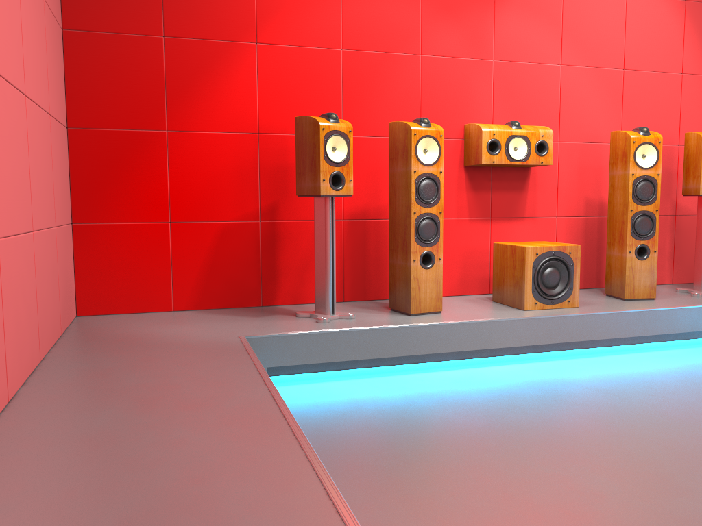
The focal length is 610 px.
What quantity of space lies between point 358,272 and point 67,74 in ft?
6.31

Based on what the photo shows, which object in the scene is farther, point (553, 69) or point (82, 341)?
point (553, 69)

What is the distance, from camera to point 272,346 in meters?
2.79

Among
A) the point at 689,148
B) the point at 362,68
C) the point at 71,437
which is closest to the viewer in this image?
the point at 71,437

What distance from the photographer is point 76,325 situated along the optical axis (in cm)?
303

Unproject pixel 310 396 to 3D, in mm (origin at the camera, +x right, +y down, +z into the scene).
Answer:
(-181, 591, 2694)

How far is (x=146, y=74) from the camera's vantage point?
3.26 meters

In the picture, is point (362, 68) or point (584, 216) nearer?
point (362, 68)

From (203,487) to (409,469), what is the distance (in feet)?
2.77

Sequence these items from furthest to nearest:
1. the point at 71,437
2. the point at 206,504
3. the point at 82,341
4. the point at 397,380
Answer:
the point at 397,380
the point at 82,341
the point at 71,437
the point at 206,504

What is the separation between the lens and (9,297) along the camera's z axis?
190 centimetres

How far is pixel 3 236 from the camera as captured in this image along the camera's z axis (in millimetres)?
1858

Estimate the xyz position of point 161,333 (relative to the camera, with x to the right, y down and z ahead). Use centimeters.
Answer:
(-89, 33, 284)

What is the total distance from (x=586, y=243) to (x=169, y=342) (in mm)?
2898

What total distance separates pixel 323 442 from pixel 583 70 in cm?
316

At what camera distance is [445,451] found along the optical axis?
2.08m

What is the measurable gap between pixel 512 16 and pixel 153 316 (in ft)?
9.38

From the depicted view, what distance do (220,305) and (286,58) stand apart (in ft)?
4.81

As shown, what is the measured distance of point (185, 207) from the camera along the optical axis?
3.39 m

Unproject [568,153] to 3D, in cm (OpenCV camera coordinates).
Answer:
(146, -73, 408)

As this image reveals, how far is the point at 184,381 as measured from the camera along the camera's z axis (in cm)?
206

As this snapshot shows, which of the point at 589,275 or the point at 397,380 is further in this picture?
the point at 589,275

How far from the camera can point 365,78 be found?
3.62 metres
